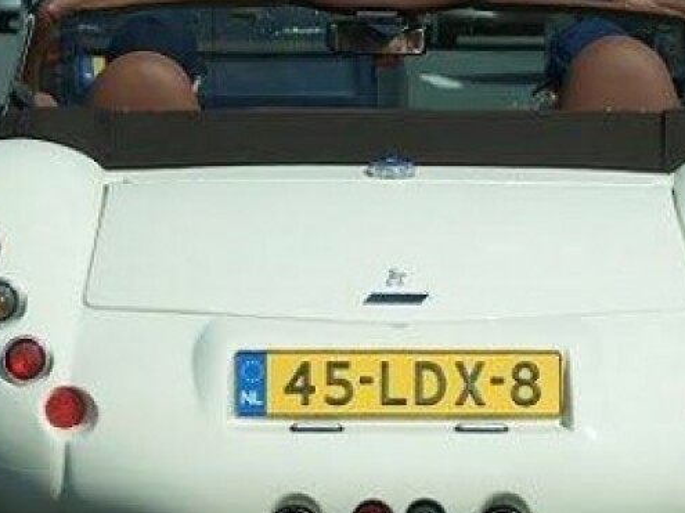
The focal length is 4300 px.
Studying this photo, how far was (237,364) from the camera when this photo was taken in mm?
6762

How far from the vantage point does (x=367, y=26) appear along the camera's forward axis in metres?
8.12

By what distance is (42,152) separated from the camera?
7241 mm

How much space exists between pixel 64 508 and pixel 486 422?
2.29 ft

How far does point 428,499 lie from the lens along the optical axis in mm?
6705

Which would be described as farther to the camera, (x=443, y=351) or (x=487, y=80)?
(x=487, y=80)

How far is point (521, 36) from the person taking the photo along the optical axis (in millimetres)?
38094

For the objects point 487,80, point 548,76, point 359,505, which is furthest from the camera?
point 487,80

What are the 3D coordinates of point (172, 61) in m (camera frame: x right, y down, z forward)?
(-0.32, -0.37, 8.09)

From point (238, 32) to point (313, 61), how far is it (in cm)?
108

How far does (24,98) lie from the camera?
329 inches

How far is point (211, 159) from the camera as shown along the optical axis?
732 centimetres

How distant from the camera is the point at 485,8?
820cm

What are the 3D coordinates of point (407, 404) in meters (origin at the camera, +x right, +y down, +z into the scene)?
(0.10, 0.23, 6.72)

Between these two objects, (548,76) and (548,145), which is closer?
(548,145)

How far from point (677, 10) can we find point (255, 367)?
1985 mm

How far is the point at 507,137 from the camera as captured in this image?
7.34 metres

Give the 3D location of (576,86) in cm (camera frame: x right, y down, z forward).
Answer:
(44, -32, 805)

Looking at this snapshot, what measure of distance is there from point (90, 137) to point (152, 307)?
1.83ft

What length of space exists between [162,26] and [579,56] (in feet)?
2.69

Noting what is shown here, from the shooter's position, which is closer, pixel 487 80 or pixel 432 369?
pixel 432 369

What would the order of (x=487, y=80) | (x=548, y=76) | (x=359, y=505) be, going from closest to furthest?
(x=359, y=505), (x=548, y=76), (x=487, y=80)

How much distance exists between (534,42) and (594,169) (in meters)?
30.5
